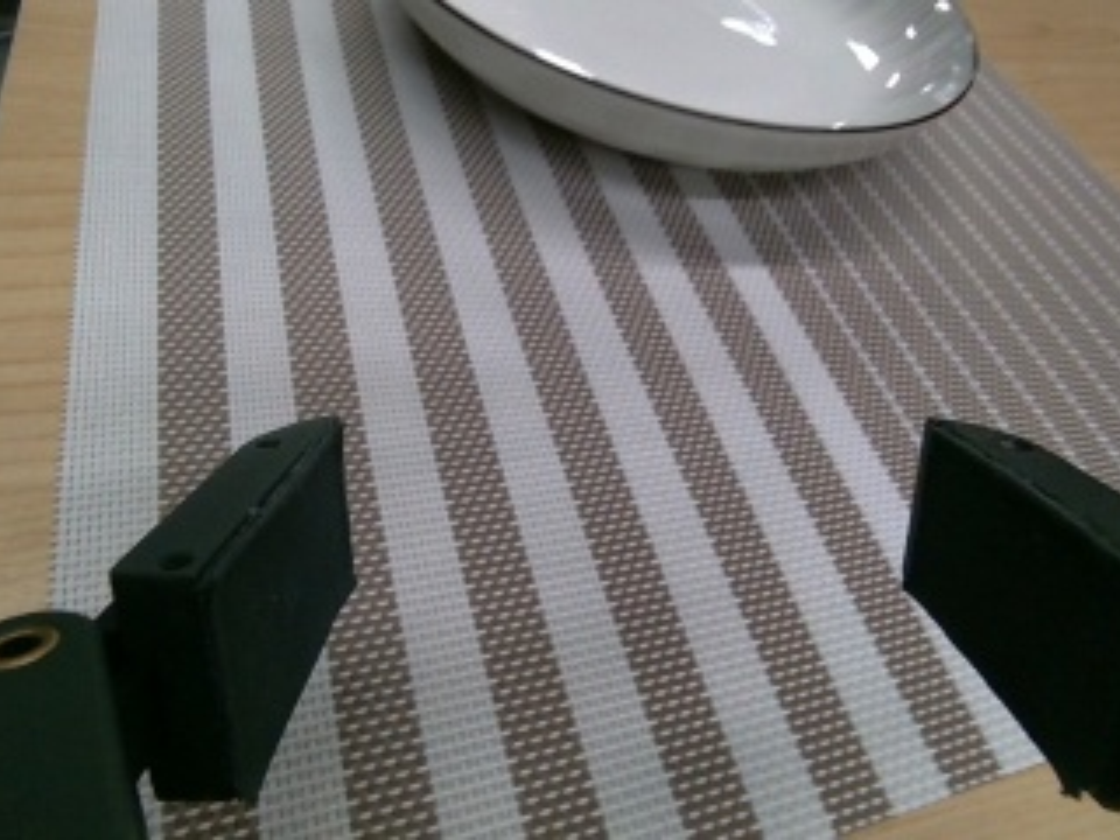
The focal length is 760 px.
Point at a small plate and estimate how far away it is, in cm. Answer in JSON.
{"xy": [698, 68], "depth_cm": 23.7}
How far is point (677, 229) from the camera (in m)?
0.187
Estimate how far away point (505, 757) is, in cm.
10.8
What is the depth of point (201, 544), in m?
0.065
